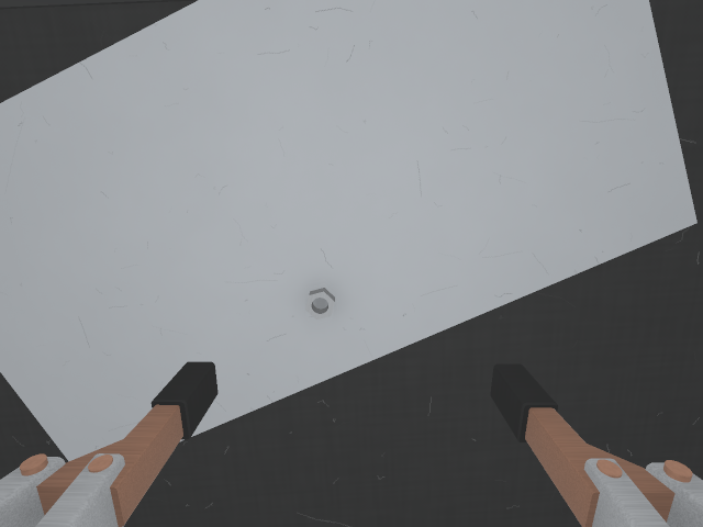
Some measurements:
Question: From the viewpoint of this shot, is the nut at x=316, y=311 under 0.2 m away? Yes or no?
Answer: No.

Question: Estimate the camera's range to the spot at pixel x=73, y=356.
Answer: Roughly 0.261 m from the viewpoint.

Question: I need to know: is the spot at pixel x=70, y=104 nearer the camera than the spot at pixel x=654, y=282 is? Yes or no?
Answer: Yes.

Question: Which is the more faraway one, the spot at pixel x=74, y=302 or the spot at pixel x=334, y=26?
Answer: It would be the spot at pixel x=74, y=302.

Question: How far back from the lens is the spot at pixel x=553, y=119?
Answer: The spot at pixel x=553, y=119 sits about 0.232 m away.

